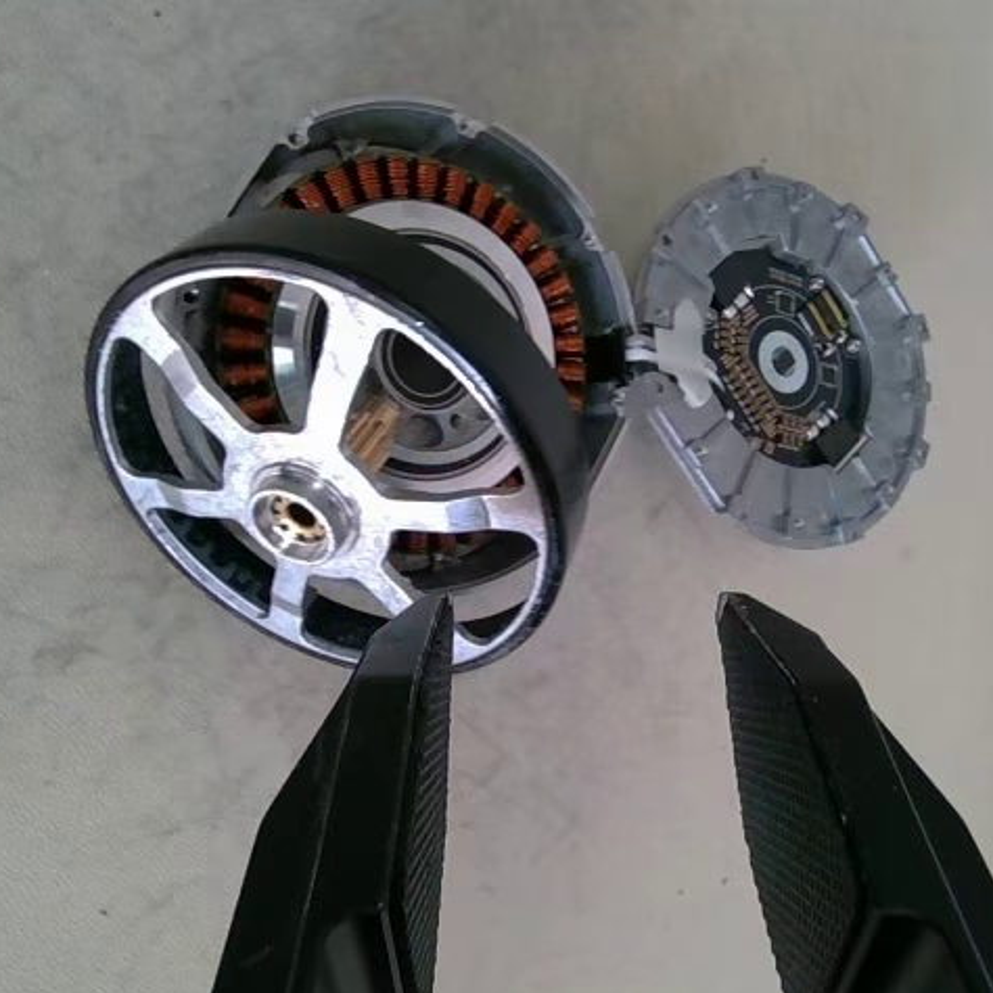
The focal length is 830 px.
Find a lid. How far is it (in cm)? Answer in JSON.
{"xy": [784, 335], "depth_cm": 19.5}
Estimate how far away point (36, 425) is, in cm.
14.2
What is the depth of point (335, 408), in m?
0.112
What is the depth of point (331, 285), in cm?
10.1
